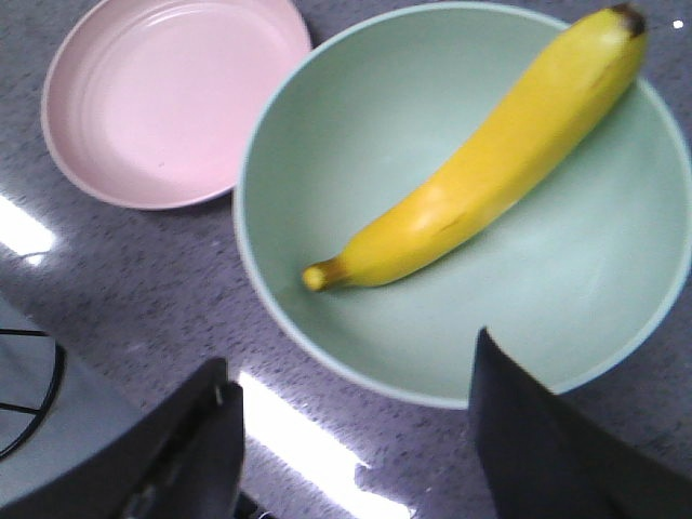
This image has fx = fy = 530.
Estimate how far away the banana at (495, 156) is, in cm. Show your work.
Real size ≈ 17.4 cm
Endpoints: (358, 284), (644, 20)
Apparent size = √((644 − 358)² + (284 − 20)²) = 389 px
Distance from the camera = focal length × real size ÷ apparent size = 530 × 17.4 ÷ 389 = 23.7 cm
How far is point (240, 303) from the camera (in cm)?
33.5
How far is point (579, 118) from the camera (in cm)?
23.4
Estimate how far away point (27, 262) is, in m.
0.371
